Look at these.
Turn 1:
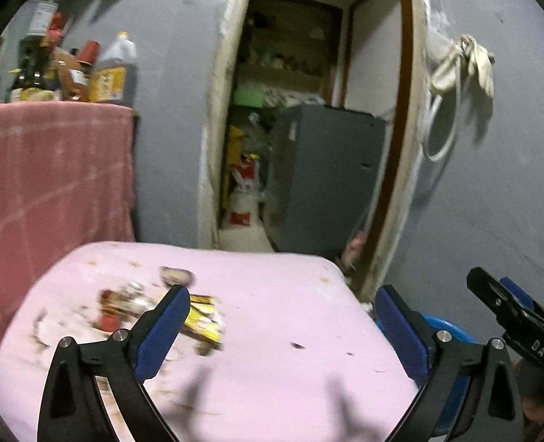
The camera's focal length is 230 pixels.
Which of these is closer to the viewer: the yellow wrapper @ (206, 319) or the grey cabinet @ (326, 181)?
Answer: It looks like the yellow wrapper is nearer.
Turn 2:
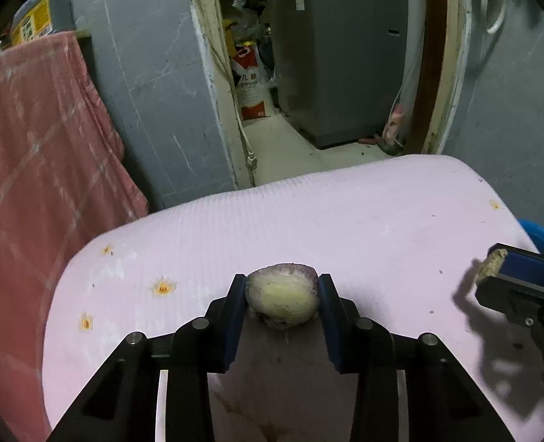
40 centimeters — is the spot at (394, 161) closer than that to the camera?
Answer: Yes
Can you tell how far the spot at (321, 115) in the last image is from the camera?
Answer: 88.4 centimeters.
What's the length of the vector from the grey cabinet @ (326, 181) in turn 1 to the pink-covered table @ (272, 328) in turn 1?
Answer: It's about 96.8 centimeters.
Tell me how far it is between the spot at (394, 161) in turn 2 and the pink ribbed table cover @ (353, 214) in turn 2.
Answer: Around 8.3 centimeters, point to point.
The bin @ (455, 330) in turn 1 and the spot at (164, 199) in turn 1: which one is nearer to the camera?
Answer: Pretty sure it's the bin @ (455, 330) in turn 1.
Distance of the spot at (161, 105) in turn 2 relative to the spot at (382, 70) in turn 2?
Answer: 91.0 centimeters or so.
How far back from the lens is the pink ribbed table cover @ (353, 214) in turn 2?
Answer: Looks like 14.7 centimeters.
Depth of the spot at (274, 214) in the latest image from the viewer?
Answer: It's about 15.5 centimeters away.
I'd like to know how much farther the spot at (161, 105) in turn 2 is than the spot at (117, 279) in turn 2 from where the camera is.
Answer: The spot at (161, 105) in turn 2 is 25.6 centimeters farther back.
